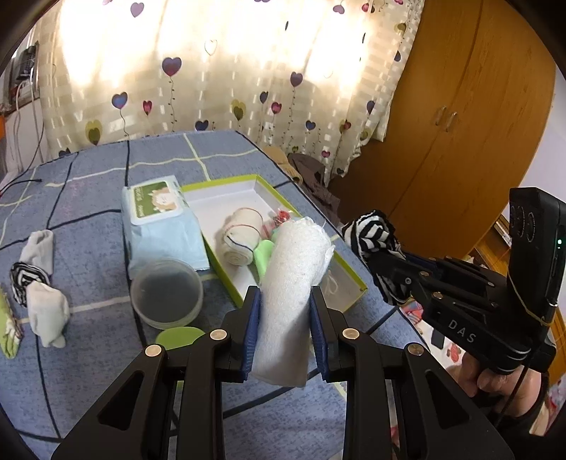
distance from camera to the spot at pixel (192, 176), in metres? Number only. 0.392
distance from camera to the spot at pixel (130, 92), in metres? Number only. 0.377
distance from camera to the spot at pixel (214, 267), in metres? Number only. 0.258
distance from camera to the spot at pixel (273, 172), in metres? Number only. 0.465
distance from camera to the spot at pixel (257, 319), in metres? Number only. 0.104
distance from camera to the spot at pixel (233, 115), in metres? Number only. 0.655
